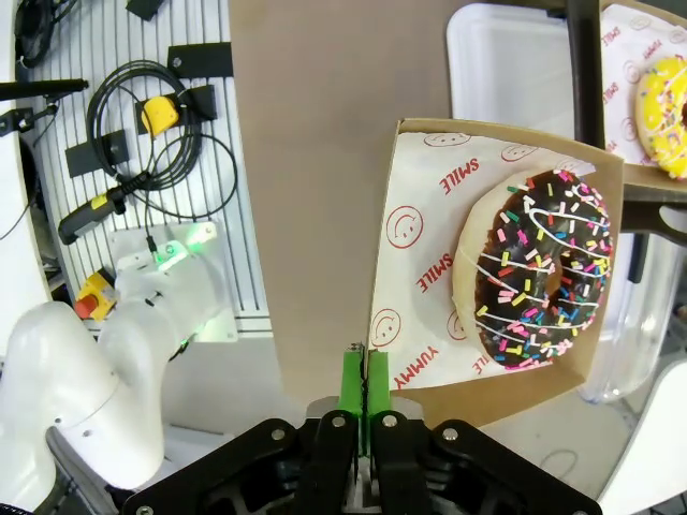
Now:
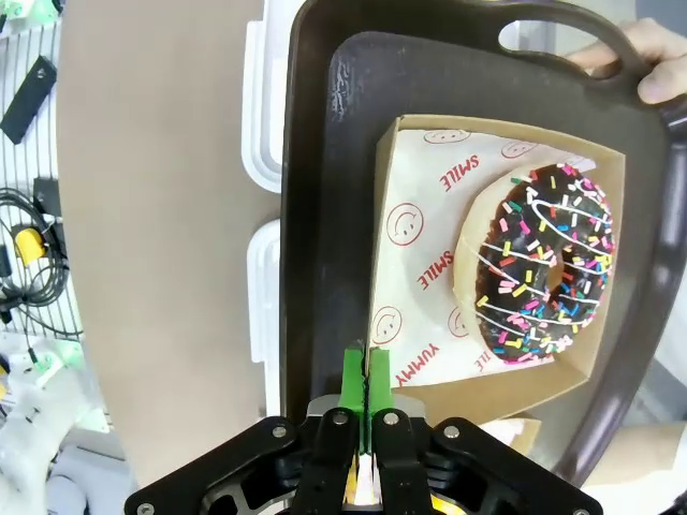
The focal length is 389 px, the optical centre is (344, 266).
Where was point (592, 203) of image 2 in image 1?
moved
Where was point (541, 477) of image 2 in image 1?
on the gripper
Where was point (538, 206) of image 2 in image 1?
moved
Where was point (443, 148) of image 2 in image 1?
moved
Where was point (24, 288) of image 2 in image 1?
[144, 171]
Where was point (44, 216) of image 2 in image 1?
[181, 80]
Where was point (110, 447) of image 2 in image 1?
[205, 422]
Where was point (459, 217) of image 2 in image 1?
moved
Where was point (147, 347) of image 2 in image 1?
[325, 163]
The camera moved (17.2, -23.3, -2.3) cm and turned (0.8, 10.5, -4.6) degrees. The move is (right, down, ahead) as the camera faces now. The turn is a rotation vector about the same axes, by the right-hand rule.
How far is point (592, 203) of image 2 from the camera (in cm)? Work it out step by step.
In image 1: it moved, so can't triangulate
Depth ≈ 13.7 cm
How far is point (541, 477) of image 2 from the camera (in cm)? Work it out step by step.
In image 1: it moves with the camera, so can't triangulate
Depth ≈ 7.4 cm
